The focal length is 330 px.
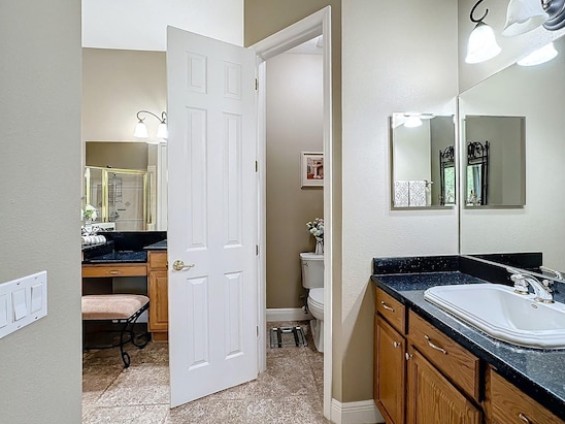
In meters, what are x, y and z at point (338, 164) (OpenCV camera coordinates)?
(0.32, -0.27, 1.86)

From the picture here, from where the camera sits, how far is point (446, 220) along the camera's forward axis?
1.94m

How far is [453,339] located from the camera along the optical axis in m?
1.10

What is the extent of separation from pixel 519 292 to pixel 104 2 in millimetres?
3257

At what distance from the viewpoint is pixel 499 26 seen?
1610 millimetres

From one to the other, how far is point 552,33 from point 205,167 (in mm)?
1863

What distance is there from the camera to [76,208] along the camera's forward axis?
3.30ft

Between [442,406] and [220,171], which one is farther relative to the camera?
[220,171]

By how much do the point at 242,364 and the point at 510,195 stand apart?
6.32ft

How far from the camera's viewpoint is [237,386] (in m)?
2.26

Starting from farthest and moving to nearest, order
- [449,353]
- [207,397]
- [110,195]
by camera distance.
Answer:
[110,195] → [207,397] → [449,353]

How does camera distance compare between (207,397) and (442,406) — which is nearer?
(442,406)

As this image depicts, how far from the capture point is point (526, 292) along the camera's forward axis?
53.7 inches

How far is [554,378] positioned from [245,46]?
2403mm

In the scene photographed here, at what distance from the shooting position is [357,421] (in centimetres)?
187

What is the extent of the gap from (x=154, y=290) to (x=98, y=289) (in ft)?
2.37

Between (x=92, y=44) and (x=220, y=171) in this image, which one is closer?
(x=220, y=171)

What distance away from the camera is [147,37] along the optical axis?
3099mm

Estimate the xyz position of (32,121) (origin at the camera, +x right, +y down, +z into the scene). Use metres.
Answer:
(-0.61, -0.22, 0.81)

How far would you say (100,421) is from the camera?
76.8 inches

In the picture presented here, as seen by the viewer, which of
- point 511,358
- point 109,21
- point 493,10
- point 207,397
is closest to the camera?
point 511,358

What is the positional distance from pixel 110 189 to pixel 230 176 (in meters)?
1.78

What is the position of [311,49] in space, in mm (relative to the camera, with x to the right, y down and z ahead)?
(299, -1648, 3280)
